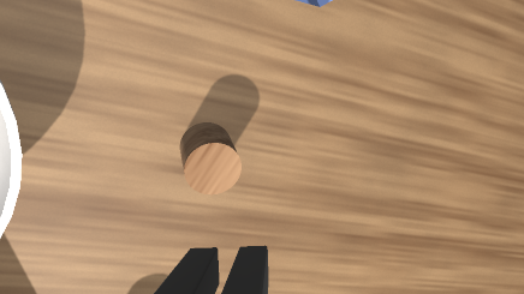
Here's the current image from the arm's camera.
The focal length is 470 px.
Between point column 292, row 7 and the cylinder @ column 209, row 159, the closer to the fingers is the cylinder @ column 209, row 159.
